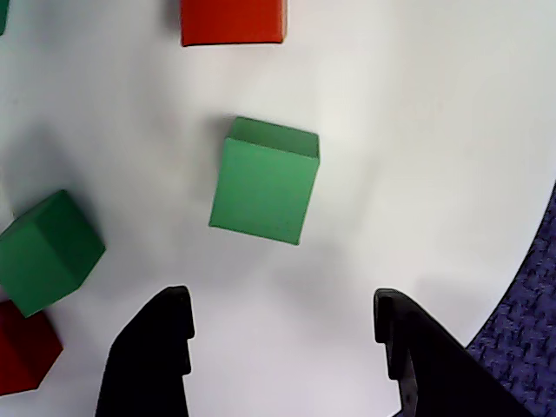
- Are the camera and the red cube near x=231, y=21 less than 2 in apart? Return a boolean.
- false
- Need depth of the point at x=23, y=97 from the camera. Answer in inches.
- around 4.2 in
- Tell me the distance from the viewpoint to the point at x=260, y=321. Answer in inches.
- around 5.3 in
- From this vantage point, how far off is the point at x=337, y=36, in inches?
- around 4.2 in
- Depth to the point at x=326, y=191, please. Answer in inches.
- around 4.8 in
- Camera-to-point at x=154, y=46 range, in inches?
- around 4.1 in
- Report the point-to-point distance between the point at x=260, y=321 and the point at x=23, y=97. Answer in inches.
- around 3.8 in
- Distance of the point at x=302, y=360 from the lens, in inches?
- around 5.5 in
